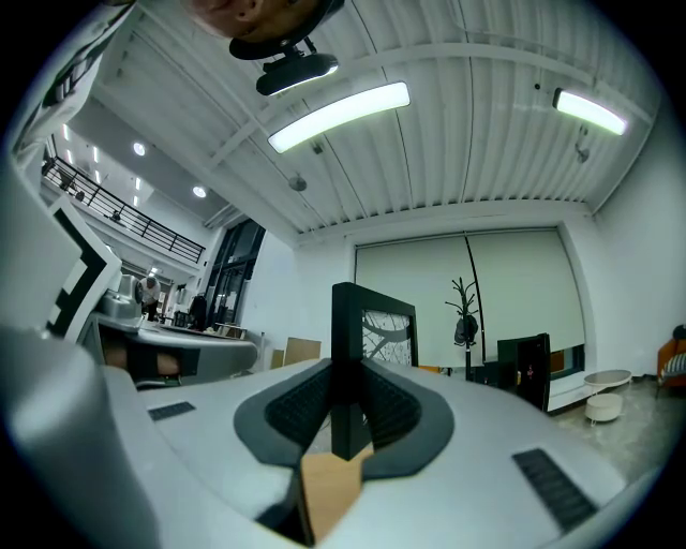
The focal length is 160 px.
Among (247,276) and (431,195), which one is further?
(247,276)

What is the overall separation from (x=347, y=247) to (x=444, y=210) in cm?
164.1

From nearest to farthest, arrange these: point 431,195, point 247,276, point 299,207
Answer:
1. point 431,195
2. point 299,207
3. point 247,276

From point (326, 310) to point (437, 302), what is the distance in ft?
5.295

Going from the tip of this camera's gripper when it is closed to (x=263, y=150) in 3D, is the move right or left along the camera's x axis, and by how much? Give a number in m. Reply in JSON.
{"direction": "left", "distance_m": 0.984}

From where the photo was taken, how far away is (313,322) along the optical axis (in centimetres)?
246.8

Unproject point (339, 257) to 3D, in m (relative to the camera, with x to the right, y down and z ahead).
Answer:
(-0.108, -0.356, 2.728)

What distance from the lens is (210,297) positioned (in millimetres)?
4863

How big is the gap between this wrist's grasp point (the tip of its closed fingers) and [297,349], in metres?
2.593

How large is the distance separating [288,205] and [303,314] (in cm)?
182.5

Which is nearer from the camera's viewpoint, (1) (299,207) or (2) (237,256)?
(1) (299,207)

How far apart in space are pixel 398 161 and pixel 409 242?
1263 mm

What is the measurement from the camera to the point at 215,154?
4.340 ft

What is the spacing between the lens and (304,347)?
2.325m

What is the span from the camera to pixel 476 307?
1791 mm

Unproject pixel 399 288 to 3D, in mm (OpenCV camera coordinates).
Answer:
(789, 148, 2323)

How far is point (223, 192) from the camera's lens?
1866 millimetres

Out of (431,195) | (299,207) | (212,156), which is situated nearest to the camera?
(212,156)

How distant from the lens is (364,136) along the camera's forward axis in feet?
4.574

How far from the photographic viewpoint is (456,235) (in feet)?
7.230

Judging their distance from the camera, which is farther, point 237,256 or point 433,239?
point 237,256

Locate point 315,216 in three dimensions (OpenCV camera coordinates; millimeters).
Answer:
(-519, -1090, 2686)

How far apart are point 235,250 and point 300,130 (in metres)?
5.550

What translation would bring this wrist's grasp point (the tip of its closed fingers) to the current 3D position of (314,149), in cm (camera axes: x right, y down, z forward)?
(-34.5, -152.2, 143.6)

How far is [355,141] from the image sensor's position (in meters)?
1.450

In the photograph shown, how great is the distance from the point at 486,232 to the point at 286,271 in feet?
11.741

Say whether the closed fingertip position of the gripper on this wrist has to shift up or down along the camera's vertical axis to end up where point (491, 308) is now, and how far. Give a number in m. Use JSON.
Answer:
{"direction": "down", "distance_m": 0.331}
